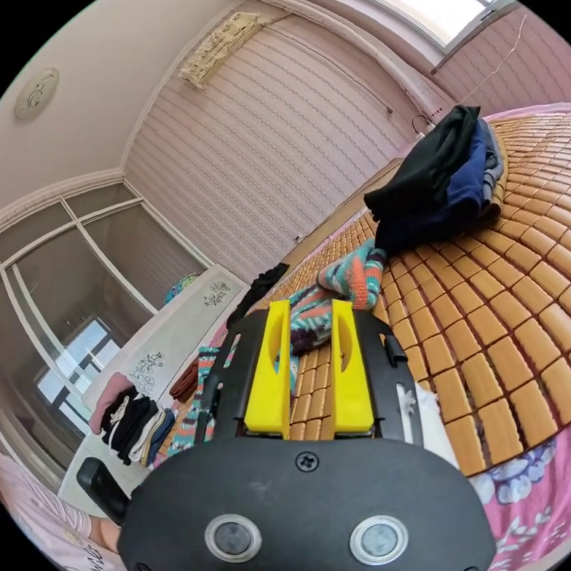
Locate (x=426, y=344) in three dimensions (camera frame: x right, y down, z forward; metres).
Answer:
(0.129, 0.053, 0.154)

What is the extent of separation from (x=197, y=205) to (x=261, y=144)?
1014mm

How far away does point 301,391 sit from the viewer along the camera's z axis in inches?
10.20

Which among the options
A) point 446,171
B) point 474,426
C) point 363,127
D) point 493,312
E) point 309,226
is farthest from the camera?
point 309,226

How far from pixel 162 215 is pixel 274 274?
6.530ft

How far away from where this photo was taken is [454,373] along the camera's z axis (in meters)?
0.11

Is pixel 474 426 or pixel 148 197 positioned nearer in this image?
pixel 474 426

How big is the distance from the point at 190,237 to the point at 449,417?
9.215ft

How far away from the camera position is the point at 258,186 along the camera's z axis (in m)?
2.01

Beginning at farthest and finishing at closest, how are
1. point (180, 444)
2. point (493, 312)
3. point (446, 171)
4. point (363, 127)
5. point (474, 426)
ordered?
point (363, 127) > point (180, 444) > point (446, 171) > point (493, 312) > point (474, 426)

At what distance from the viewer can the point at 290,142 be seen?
1.73 meters

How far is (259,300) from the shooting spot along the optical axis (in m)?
1.35

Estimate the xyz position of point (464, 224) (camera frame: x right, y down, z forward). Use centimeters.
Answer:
(22.4, -8.4, 19.1)

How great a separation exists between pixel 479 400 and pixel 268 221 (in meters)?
2.27

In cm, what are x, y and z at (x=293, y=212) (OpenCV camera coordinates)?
(6.9, -76.7, 208.0)

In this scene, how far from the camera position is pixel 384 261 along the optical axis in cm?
32.7

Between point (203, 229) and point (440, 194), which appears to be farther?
point (203, 229)

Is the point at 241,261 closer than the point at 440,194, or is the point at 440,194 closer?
the point at 440,194

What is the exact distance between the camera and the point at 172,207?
230.2 centimetres

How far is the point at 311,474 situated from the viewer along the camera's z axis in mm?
37

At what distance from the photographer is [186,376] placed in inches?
38.57

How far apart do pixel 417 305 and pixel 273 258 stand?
2.23 meters

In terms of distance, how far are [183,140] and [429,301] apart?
272.1cm
